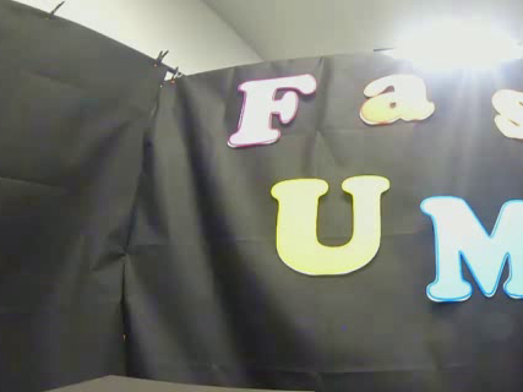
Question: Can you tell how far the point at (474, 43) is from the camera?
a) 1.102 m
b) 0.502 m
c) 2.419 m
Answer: c) 2.419 m

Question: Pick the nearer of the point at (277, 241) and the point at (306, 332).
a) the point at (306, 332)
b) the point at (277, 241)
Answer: a) the point at (306, 332)

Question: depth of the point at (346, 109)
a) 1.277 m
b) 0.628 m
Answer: a) 1.277 m

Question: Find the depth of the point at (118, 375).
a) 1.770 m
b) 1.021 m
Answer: b) 1.021 m

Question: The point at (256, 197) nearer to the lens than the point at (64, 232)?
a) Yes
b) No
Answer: b) No

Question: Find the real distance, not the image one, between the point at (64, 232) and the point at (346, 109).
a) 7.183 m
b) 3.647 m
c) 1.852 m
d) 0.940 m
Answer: d) 0.940 m

